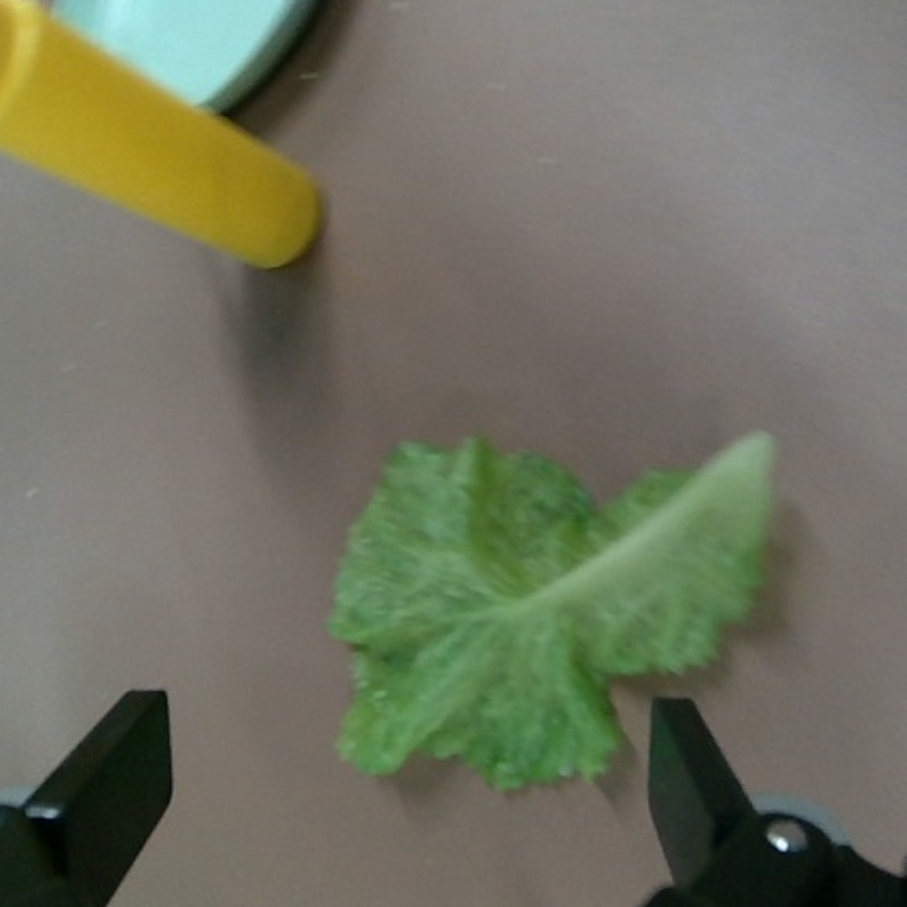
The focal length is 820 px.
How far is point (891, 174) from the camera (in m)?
0.239
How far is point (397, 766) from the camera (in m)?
0.261
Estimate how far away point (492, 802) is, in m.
0.266
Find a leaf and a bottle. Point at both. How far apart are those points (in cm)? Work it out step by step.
Leaf: pixel (496, 596), depth ≈ 25.4 cm
Bottle: pixel (15, 81), depth ≈ 24.4 cm
Offset across the image ≈ 21.3 cm
Depth offset = 25.4 − 24.4 = 1.0 cm
Total distance = √(offset across the image² + depth offset²) = √(21.3² + 1.0²) = 21.3 cm
